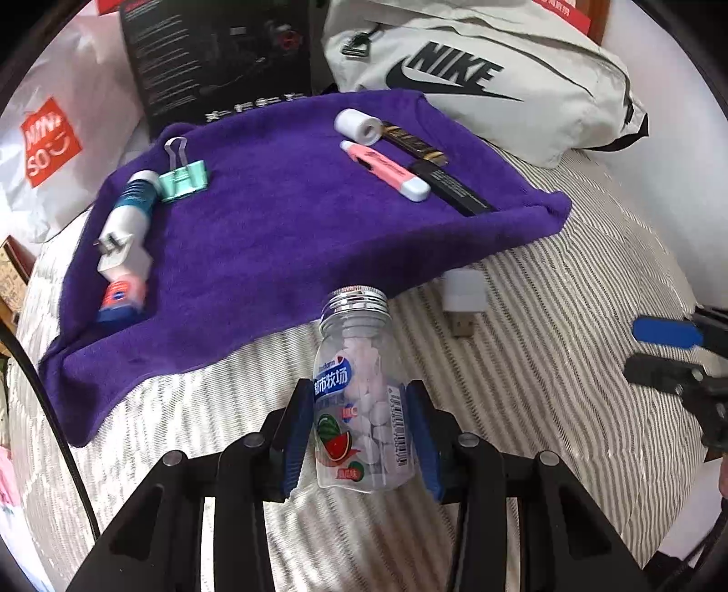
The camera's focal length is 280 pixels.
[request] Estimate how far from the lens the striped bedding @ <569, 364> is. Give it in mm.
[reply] It's roughly 137 mm from the lens.
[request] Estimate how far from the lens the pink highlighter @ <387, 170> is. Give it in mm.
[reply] It's roughly 183 mm from the lens.
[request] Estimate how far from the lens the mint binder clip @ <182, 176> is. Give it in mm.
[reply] It's roughly 176 mm from the lens.
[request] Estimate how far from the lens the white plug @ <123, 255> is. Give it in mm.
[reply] It's roughly 127 mm from the lens.
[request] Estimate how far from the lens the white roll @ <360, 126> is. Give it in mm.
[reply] It's roughly 196 mm from the lens.
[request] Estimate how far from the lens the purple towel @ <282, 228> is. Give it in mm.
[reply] It's roughly 169 mm from the lens.
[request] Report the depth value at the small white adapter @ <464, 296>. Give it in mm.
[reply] It's roughly 135 mm from the lens.
